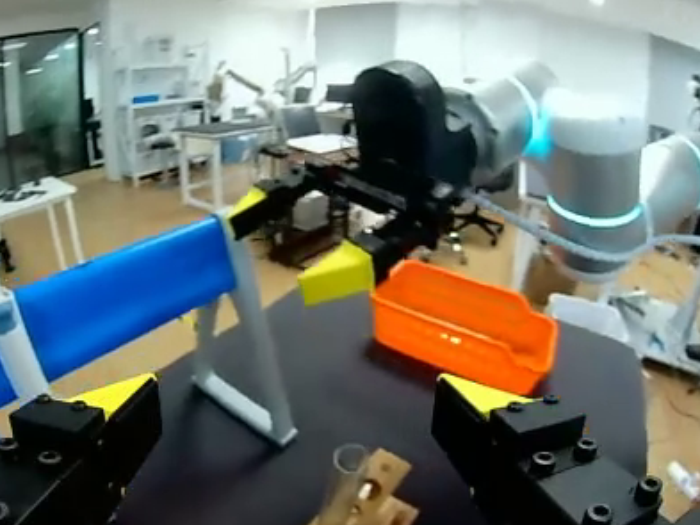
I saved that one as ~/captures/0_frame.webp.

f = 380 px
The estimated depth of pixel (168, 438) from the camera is 15.2 inches.
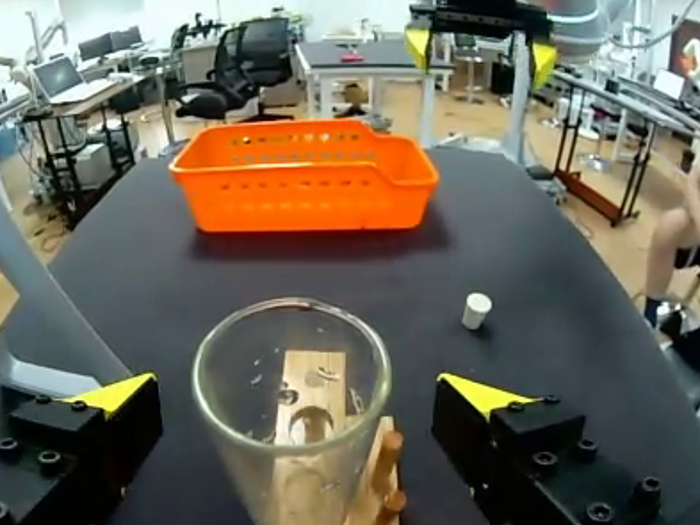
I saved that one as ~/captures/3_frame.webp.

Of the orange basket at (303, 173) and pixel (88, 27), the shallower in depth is the orange basket at (303, 173).
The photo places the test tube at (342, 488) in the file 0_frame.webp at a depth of 7.6 inches.
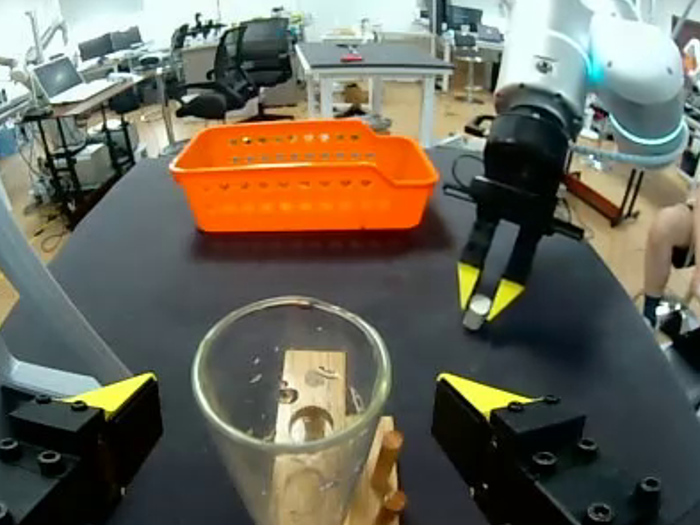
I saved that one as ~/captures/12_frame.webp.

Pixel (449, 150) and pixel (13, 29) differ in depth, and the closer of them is pixel (449, 150).
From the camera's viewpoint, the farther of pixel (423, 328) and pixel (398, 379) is pixel (423, 328).
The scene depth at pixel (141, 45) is 162.7 inches.
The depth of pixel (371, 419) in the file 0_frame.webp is 18.0 inches.
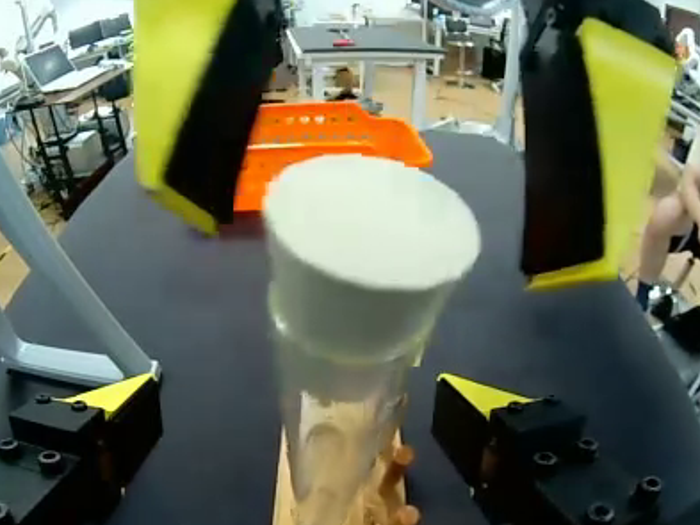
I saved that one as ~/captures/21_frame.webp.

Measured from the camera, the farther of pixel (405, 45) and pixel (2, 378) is pixel (405, 45).
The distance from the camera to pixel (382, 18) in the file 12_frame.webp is 169.2 inches.
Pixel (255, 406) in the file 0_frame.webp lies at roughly 17.5 inches from the camera.
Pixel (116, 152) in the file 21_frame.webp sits 87.2 inches from the camera.
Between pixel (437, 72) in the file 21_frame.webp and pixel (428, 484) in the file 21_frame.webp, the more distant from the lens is pixel (437, 72) in the file 21_frame.webp.
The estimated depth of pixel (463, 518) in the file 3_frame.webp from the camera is 7.4 inches.
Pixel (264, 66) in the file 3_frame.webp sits 107.7 inches from the camera.
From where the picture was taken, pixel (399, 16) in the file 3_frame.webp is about 170.3 inches away.
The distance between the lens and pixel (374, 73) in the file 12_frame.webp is 59.9 inches.
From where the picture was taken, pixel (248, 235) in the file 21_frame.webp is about 15.6 inches away.
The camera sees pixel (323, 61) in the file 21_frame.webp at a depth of 57.9 inches.
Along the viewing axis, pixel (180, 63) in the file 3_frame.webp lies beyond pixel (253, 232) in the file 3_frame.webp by 63.6 inches.
